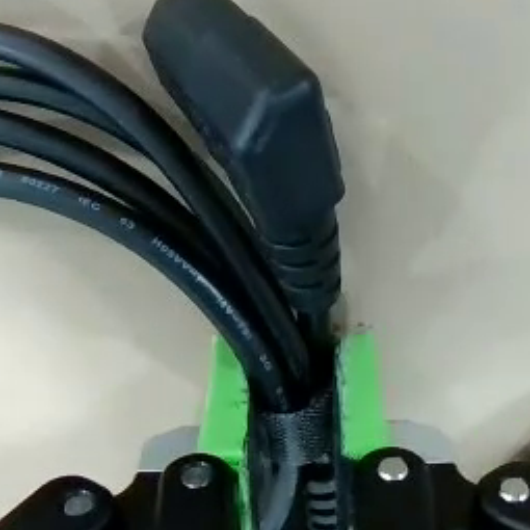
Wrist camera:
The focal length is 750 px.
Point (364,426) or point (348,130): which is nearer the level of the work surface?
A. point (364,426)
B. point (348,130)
B.
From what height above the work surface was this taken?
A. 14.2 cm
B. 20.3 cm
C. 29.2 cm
A.
